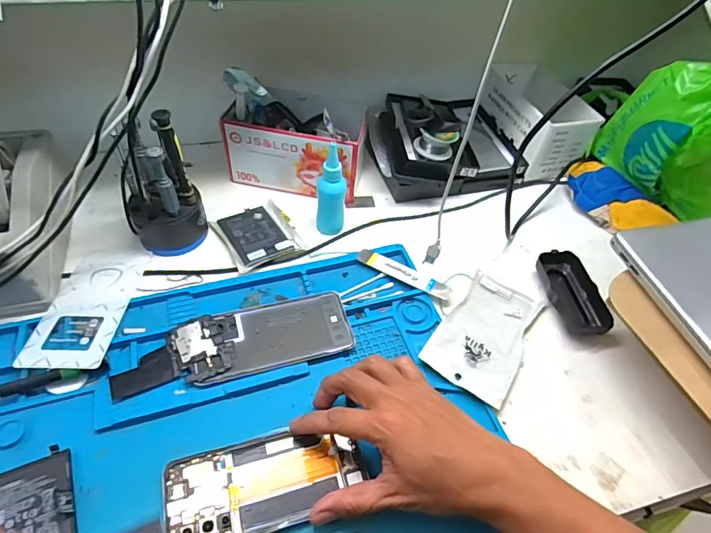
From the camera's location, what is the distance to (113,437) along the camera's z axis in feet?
1.242

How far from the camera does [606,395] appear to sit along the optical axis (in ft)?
1.464

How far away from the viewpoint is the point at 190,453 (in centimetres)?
37.4

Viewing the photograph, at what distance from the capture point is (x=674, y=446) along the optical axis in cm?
41.6

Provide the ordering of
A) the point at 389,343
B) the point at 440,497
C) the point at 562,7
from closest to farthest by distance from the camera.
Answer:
the point at 440,497
the point at 389,343
the point at 562,7

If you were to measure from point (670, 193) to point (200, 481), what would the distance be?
675mm

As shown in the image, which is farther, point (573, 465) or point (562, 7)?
point (562, 7)

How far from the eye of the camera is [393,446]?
0.331 meters

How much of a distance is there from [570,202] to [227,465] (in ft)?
1.827

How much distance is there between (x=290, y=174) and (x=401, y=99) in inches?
9.21

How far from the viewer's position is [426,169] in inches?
22.77

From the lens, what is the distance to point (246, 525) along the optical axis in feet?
1.136

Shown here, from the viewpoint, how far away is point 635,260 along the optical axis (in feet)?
1.470

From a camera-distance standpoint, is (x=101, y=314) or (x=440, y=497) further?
(x=101, y=314)

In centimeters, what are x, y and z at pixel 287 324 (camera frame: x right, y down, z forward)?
(-7.0, 5.9, 45.9)

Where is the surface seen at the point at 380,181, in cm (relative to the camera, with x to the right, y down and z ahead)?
(3.6, -12.5, 65.3)

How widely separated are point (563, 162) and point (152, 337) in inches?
23.47

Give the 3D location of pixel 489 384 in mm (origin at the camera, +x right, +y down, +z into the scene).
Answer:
(130, 115, 433)

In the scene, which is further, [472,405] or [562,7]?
[562,7]

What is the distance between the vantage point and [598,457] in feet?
1.342

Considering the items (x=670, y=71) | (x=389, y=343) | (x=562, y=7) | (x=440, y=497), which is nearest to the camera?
(x=440, y=497)

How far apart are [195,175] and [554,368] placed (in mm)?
516

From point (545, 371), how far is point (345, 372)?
0.220 meters
